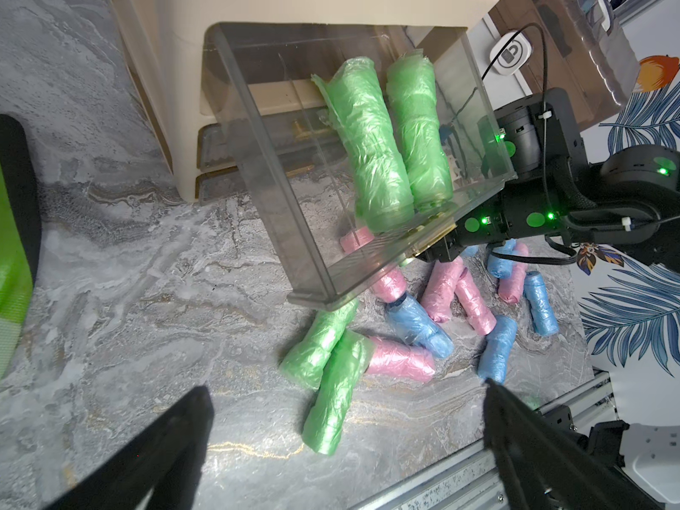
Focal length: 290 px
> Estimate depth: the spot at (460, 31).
20.0 cm
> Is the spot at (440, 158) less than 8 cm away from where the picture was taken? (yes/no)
no
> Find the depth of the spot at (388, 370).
36.4 cm
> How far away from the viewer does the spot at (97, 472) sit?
6.7 cm
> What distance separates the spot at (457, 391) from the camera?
43.5 cm
